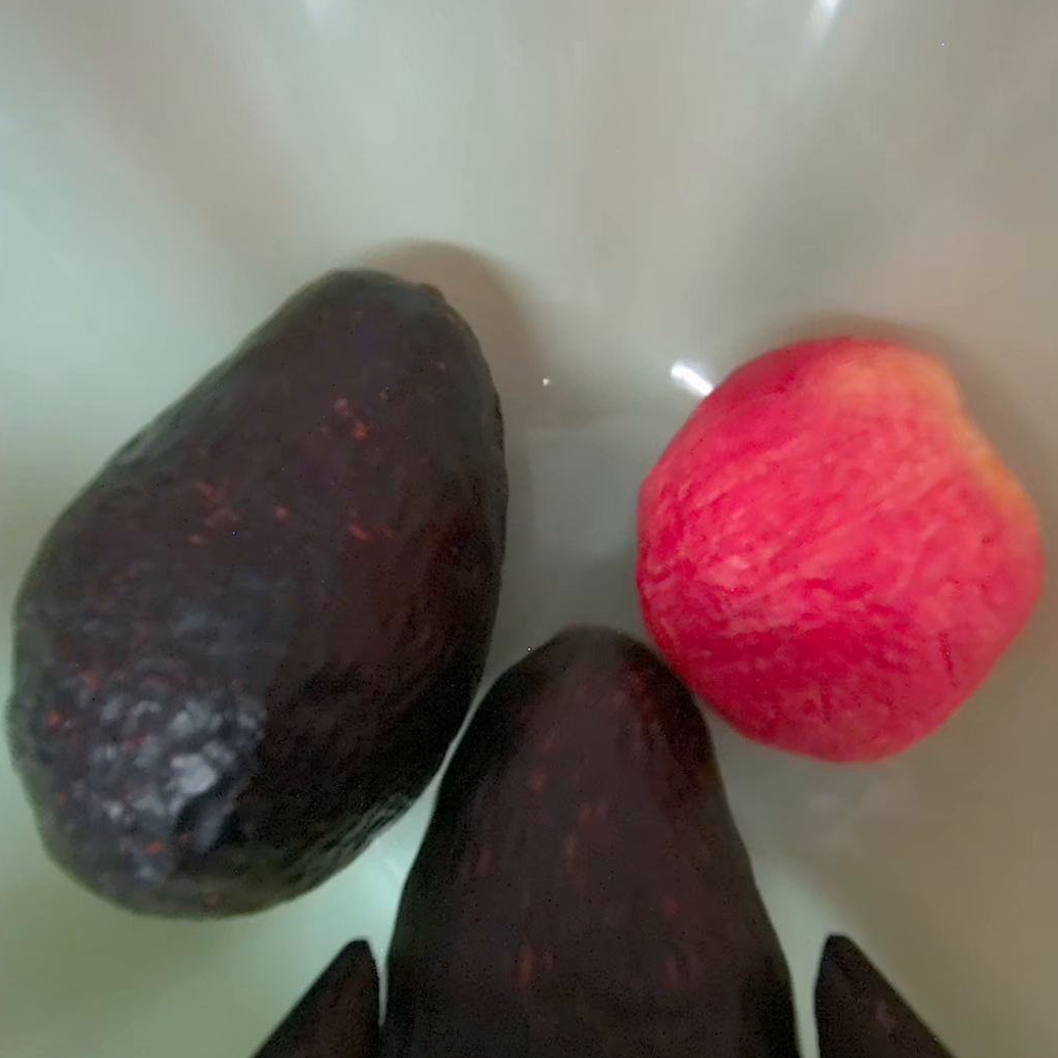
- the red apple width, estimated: 53 mm
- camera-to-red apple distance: 91 mm
